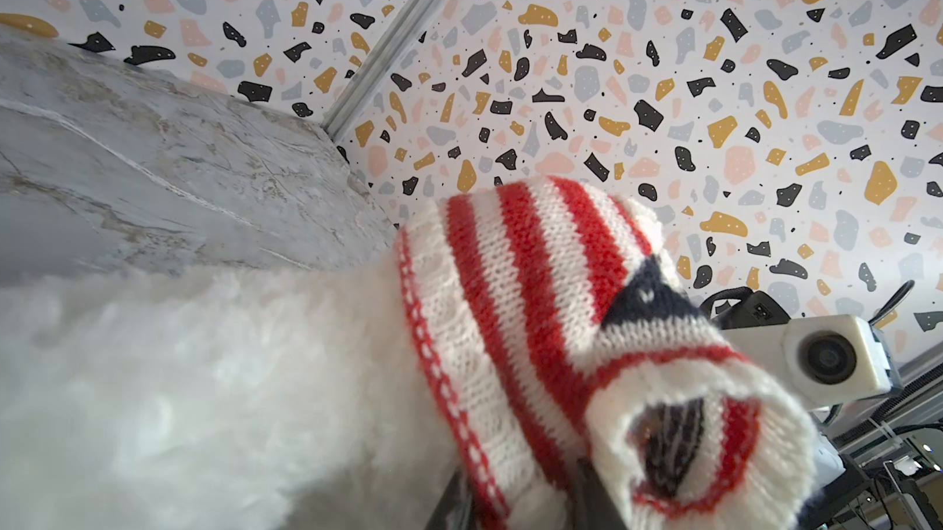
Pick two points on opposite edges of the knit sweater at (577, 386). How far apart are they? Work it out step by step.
Real size ≈ 6.4 cm
Endpoints: (453, 433), (720, 333)
Size in pixels = √((720 - 453)² + (433 - 333)²) = 285 px
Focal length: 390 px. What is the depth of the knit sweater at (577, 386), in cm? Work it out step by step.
Depth = focal length · real size / size in pixels = 390 · 6.4 / 285 = 8.8 cm
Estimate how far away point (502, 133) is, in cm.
77.4
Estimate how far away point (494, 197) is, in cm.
10.8
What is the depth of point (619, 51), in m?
0.720
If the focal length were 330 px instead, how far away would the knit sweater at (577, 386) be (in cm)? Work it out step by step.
Depth = focal length · real size / size in pixels = 330 · 6.4 / 285 = 7.4 cm
